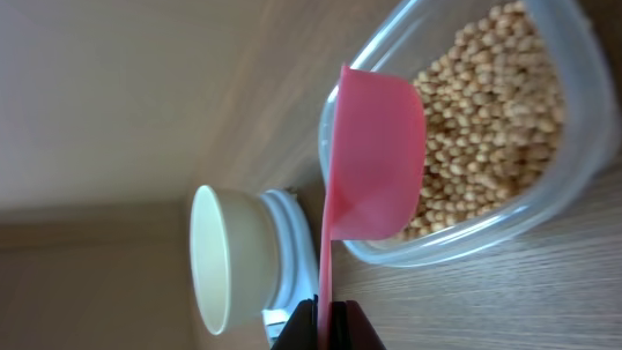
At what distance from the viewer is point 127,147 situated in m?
0.826

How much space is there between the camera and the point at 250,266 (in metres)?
0.373

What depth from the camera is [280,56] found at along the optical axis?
1.617ft

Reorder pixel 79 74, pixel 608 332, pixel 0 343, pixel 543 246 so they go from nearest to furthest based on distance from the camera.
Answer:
pixel 608 332
pixel 543 246
pixel 79 74
pixel 0 343

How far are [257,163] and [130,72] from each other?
25.6 centimetres

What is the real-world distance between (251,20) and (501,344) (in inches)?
20.45

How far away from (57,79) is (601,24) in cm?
68.3

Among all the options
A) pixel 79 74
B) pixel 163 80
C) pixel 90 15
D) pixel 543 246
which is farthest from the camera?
pixel 163 80

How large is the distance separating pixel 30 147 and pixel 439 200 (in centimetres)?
82.5

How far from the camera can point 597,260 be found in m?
0.170

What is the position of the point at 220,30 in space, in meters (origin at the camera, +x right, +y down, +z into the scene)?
(-0.135, -0.216, 0.569)

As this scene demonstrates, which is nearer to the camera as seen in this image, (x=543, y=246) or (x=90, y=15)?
(x=543, y=246)

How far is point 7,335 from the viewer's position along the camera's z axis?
0.948 m

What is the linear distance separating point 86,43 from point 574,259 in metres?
0.619

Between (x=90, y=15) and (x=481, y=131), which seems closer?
(x=481, y=131)

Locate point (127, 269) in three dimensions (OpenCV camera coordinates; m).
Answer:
(-0.522, 0.271, 1.089)

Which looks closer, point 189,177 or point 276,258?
point 276,258

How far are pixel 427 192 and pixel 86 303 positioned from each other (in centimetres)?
110.4

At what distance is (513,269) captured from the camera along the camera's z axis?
0.683 ft

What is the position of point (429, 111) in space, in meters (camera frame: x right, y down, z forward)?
(0.069, -0.037, 0.214)

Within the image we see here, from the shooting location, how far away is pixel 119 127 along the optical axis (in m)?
0.753

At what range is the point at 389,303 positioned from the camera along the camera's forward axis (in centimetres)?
30.9

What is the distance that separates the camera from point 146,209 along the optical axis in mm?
1166
